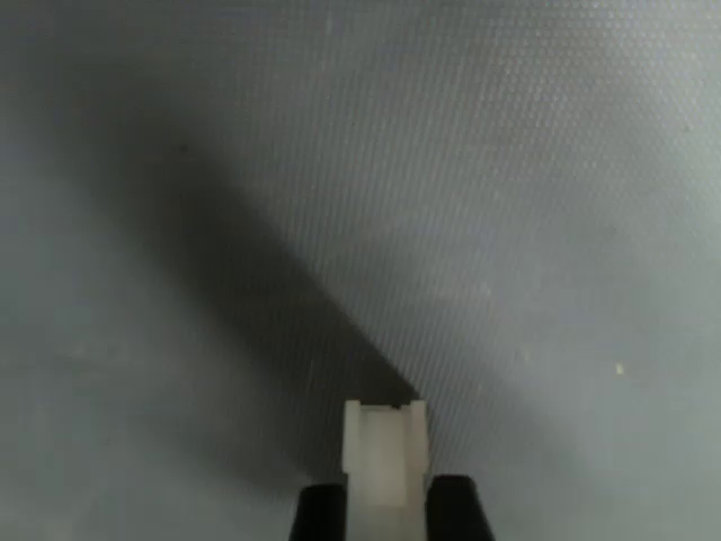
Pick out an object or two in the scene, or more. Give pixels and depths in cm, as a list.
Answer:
- tiny whitish plastic terminal block (384, 462): 9.6 cm

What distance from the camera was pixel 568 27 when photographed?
78mm

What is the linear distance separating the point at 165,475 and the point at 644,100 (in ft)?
0.30

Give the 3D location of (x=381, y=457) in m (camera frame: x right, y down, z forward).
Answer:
(0.003, 0.026, 0.096)

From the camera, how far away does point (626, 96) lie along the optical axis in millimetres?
82

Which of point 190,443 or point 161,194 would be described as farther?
point 190,443

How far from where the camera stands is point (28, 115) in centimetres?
8.4

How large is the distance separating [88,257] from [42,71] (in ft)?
0.08

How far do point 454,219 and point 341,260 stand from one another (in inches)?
0.64

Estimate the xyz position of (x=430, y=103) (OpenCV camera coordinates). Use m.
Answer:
(0.008, -0.020, 0.083)

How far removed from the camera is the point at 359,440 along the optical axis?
0.321 feet

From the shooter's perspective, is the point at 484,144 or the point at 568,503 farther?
the point at 568,503

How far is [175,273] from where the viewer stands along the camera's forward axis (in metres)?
0.10

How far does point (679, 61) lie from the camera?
8.0 cm

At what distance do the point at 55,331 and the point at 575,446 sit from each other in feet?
0.27

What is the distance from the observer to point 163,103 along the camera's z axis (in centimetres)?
8.3

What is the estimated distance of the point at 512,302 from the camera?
97 mm
